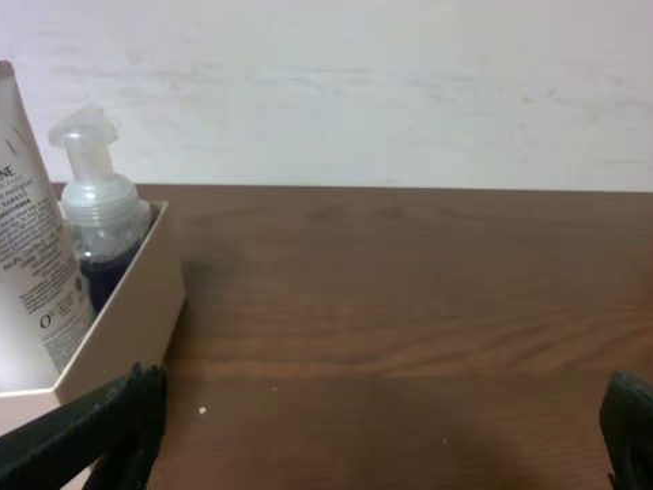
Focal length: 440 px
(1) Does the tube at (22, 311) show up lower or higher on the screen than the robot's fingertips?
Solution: higher
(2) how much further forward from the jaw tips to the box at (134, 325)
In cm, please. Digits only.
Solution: 15.2
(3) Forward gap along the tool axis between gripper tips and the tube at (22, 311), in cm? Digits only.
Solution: 8.7
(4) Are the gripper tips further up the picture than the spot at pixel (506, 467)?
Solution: yes
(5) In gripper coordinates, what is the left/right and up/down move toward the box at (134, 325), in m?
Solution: 0.154 to the left, 0.088 down
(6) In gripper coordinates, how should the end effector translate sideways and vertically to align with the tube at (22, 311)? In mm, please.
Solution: 156 to the left, 34 down
